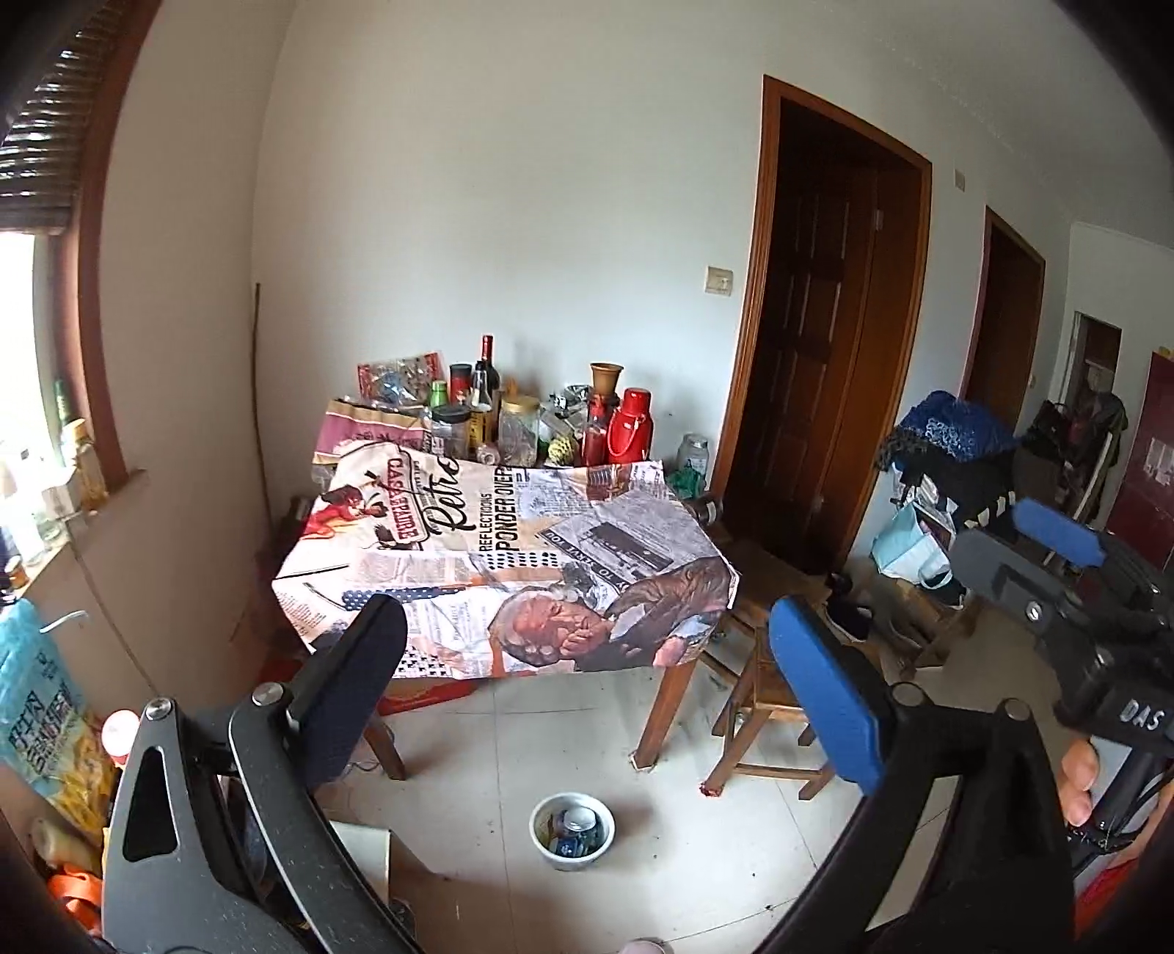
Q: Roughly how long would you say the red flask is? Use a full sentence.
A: The overall length of the red flask works out to 17.4 cm.
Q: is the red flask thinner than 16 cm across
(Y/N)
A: Y
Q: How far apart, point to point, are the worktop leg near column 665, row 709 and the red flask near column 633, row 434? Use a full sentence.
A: Taking depth into account, the worktop leg and the red flask are 63.5 cm apart.
